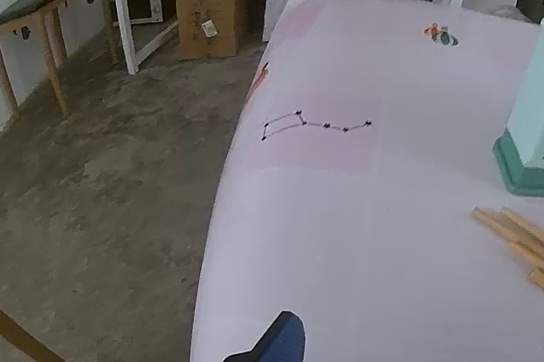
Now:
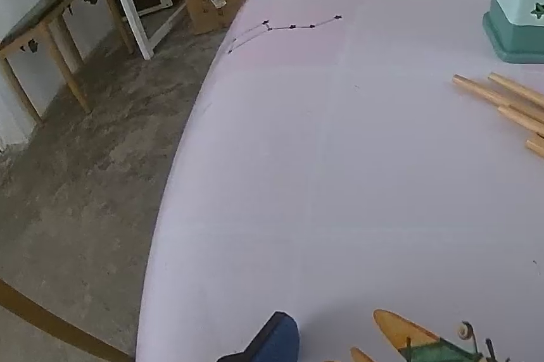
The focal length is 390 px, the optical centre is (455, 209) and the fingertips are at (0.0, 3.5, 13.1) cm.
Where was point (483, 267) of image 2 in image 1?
out of view
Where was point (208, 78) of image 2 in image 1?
[233, 154]
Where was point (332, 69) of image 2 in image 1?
[363, 180]
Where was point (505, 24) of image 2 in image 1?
[516, 162]
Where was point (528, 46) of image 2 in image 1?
[533, 183]
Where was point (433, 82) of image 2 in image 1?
[452, 210]
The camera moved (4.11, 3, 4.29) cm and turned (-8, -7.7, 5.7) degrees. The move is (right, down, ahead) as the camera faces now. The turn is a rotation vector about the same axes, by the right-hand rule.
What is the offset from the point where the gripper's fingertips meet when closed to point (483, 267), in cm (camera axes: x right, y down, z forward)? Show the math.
In image 1: out of view, so can't triangulate
Estimated depth ≈ 13.2 cm
Right of the camera = (x − centre x) × depth / focal length = (483 − 455) × 13.2 / 390 = 0.9 cm
Down from the camera = (y − centre y) × depth / focal length = (267 − 209) × 13.2 / 390 = 2.0 cm
Offset = (right, down, depth) − fingertips = (0.9, 2.0, 13.2) − (0.0, 3.5, 13.1) = (0.9, -1.5, 0.1) cm
Between the fingers? maybe
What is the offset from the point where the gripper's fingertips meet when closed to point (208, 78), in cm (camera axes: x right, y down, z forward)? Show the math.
In image 1: (233, 154)
Lens distortion: too large to triangulate
Estimated depth ≈ 19.1 cm
Right of the camera ≈ -14.9 cm
Down from the camera ≈ -7.9 cm
Offset = (right, down, depth) − fingertips = (-14.9, -7.9, 19.1) − (0.0, 3.5, 13.1) = (-14.9, -11.4, 6.0) cm
Between the fingers? no
